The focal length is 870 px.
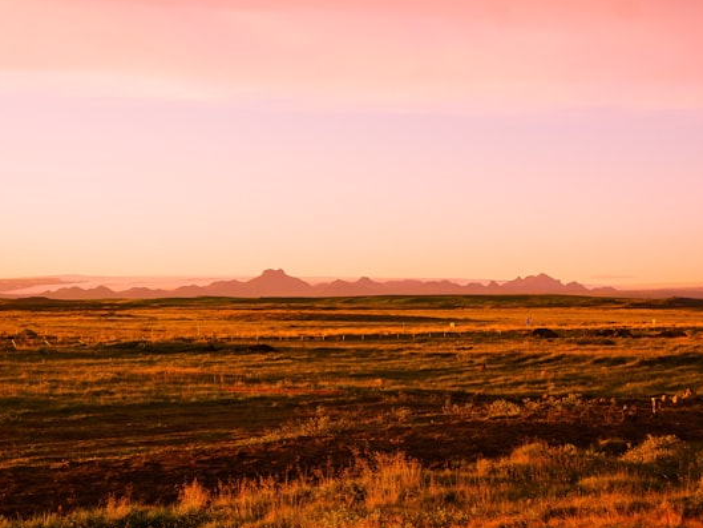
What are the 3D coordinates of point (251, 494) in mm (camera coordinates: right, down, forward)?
(-2032, 4668, 17609)

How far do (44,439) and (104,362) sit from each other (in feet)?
67.3

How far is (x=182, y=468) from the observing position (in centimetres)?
2021

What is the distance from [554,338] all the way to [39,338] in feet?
117

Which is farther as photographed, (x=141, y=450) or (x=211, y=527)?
(x=141, y=450)

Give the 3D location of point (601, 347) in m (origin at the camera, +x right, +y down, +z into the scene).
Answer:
(14.71, 4.98, 52.71)

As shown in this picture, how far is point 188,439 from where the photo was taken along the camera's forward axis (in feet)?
82.6

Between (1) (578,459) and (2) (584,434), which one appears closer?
(1) (578,459)

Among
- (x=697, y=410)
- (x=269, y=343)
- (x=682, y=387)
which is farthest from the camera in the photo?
(x=269, y=343)

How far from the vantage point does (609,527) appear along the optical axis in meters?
13.6

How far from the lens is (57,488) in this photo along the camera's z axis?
1821 centimetres

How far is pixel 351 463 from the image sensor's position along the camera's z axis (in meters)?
20.9

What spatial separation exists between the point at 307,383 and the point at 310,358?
10754 millimetres

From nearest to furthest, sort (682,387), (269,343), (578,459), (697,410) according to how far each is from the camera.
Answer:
1. (578,459)
2. (697,410)
3. (682,387)
4. (269,343)

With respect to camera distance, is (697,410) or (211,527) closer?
(211,527)

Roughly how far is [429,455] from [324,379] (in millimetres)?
19459

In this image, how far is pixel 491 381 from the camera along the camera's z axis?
136 feet

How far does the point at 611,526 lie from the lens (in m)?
13.6

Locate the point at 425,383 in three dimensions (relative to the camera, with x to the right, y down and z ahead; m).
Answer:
(3.41, 5.57, 40.82)

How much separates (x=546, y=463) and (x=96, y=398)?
1861 centimetres

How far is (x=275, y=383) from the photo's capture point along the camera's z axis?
39203 millimetres

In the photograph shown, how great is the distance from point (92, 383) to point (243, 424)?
1104cm

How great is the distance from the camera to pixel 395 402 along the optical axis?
107 feet
